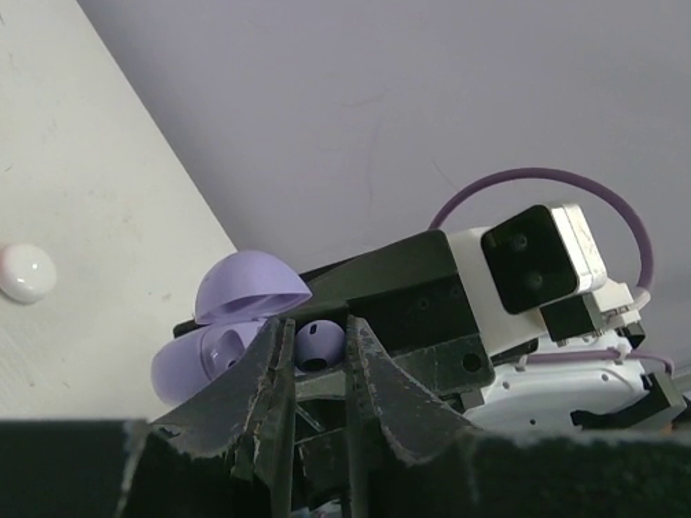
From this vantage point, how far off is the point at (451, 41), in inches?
Maybe 26.6 inches.

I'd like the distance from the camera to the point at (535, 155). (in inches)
28.0 inches or so.

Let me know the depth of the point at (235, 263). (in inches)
It's roughly 6.0 inches from the lens.

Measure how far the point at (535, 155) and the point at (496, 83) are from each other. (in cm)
That's roughly 10.7 centimeters.

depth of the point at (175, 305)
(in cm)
Somewhere near 58.0 centimeters.

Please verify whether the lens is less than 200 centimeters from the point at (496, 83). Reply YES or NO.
YES

